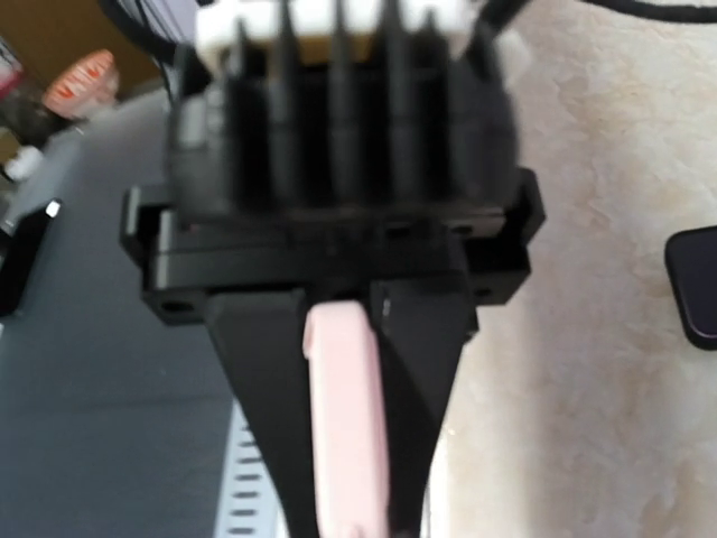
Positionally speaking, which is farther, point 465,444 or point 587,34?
point 587,34

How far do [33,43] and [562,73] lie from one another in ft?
4.432

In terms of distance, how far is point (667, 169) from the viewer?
350 millimetres

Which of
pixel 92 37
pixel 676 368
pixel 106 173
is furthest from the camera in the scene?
pixel 92 37

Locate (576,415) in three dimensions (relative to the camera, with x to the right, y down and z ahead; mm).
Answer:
(117, 76, 283)

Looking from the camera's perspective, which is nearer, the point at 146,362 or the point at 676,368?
the point at 676,368

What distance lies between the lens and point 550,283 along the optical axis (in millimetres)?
335

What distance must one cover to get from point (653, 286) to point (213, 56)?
0.311m

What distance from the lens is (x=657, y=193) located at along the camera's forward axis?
342 millimetres

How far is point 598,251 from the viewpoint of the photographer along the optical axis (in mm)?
335

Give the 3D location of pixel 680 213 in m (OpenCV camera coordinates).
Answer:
(0.205, -0.035, 0.327)

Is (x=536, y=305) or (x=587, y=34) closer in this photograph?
(x=536, y=305)

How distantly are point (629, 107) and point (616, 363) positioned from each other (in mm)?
212

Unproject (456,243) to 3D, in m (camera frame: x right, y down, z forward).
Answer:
(0.024, -0.006, 0.130)

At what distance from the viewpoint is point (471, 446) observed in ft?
0.968

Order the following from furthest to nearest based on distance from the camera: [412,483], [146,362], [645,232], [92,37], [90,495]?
[92,37]
[146,362]
[90,495]
[645,232]
[412,483]

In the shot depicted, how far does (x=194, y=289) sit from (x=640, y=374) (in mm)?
252

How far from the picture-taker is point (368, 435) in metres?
0.102

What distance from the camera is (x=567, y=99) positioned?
424 millimetres

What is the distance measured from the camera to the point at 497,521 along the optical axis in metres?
0.266

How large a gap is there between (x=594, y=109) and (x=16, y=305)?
0.562 m

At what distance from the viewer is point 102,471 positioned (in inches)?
14.72

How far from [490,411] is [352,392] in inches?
8.60
